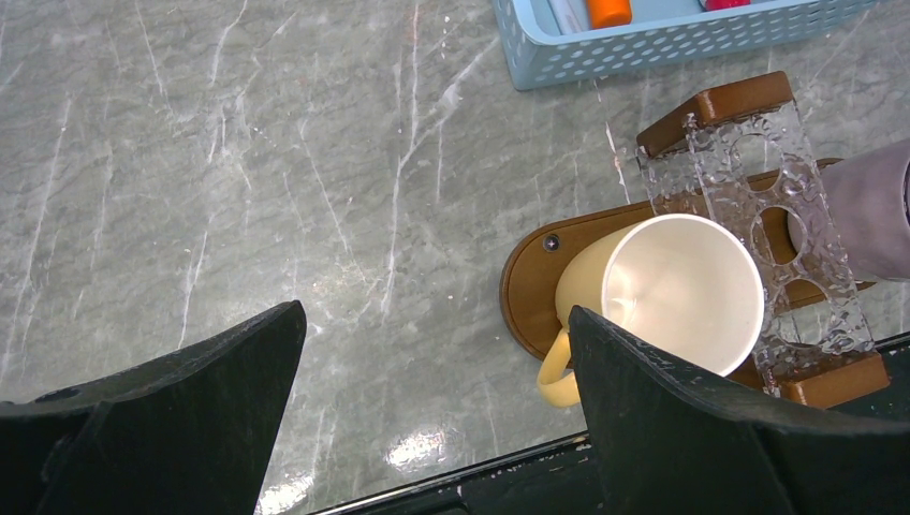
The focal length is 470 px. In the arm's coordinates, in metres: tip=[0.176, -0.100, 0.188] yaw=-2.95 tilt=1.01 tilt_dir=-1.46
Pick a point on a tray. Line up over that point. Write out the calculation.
Tray: pixel (526, 290)
Where the gripper would land: (412, 315)
Offset right in the image ≈ 0.075 m
Offset up in the image ≈ 0.018 m
Image right, in the arm's axes = (cos(yaw), sin(yaw)) = (cos(-2.95), sin(-2.95)) = (-0.982, -0.190)
Image up, in the arm's axes = (-sin(yaw), cos(yaw)) = (0.190, -0.982)
Move = offset right × image right + offset up × image up = 0.075 × (-0.982, -0.190) + 0.018 × (0.190, -0.982) = (-0.070, -0.032) m
New position = tip + move = (0.176, -0.100) + (-0.070, -0.032) = (0.106, -0.132) m
Length of the move = √((-0.070)² + (-0.032)²) = 0.077 m
Lined up to begin with (within 0.02 m)? 0.077 ≥ 0.02, so no
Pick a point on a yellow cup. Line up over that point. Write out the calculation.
Yellow cup: pixel (676, 290)
Where the gripper would land: (412, 315)
Offset right in the image ≈ 0.153 m
Offset up in the image ≈ 0.017 m
Image right, in the arm's axes = (cos(yaw), sin(yaw)) = (cos(-2.95), sin(-2.95)) = (-0.982, -0.190)
Image up, in the arm's axes = (-sin(yaw), cos(yaw)) = (0.190, -0.982)
Move = offset right × image right + offset up × image up = 0.153 × (-0.982, -0.190) + 0.017 × (0.190, -0.982) = (-0.147, -0.046) m
New position = tip + move = (0.176, -0.100) + (-0.147, -0.046) = (0.029, -0.146) m
Length of the move = √((-0.147)² + (-0.046)²) = 0.154 m
Lined up to begin with (within 0.02 m)? 0.154 ≥ 0.02, so no
